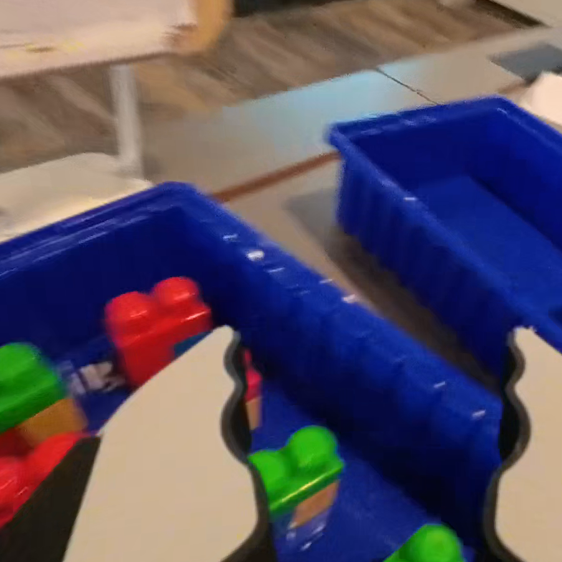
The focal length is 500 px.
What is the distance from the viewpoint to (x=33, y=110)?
2282 mm

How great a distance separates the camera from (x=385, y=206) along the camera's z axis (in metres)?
0.495

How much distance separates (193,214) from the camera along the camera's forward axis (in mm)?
428

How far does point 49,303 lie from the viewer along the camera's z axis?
1.301ft

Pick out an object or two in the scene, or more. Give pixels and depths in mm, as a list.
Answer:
- green block [298, 466]: 280 mm
- blue bin [359, 350]: 342 mm
- red block [156, 324]: 379 mm

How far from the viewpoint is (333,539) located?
0.317m

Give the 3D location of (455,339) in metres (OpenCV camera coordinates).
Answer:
(0.174, 0.060, 0.465)

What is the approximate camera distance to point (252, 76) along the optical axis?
2717mm

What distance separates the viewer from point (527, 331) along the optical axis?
11.1 centimetres

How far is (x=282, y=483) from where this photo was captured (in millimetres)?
271
